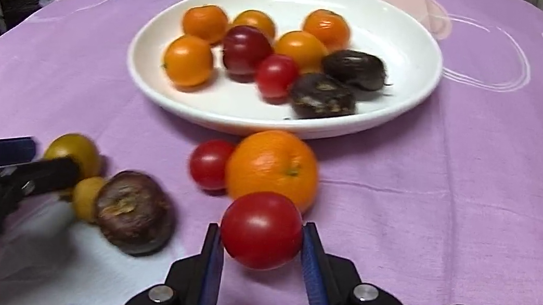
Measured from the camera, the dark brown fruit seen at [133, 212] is 14 centimetres away.
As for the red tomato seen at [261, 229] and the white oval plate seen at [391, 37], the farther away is the white oval plate.
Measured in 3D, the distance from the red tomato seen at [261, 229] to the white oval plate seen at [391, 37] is 24 centimetres.
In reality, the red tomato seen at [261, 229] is 3 centimetres wide.
